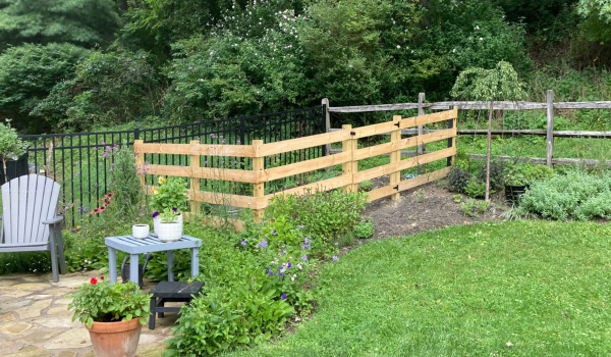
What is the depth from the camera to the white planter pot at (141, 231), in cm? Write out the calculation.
Opposite edges: (132, 231), (149, 231)
Actual span parallel to the image plane ~ 15.7 cm
Span in the image = 149 - 132 = 17 px
Focal length ~ 540 px
Distance from the camera = focal length * actual span / span in the image = 540 * 15.7 / 17 = 498.7 cm
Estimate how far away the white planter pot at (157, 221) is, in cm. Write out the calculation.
Opposite edges: (152, 225), (182, 223)
Actual span parallel to the image plane ~ 26.6 cm
Span in the image = sqrt((182 - 152)**2 + (225 - 223)**2) = 30 px
Distance from the camera = focal length * actual span / span in the image = 540 * 26.6 / 30 = 478.8 cm
